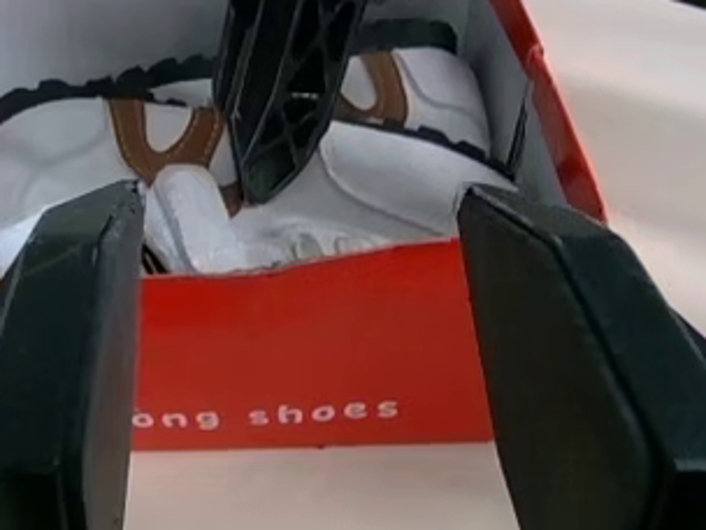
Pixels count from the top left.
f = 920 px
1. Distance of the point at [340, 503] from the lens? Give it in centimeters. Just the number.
23.5
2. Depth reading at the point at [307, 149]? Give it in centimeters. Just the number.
24.4
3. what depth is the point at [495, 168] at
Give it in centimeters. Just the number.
25.6
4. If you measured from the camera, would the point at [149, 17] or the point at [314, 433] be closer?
point at [314, 433]
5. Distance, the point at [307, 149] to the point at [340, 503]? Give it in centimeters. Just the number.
9.1
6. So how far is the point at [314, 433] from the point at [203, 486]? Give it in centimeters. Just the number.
3.2
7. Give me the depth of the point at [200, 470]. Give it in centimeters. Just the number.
23.9
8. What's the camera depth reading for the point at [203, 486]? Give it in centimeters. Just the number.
23.6
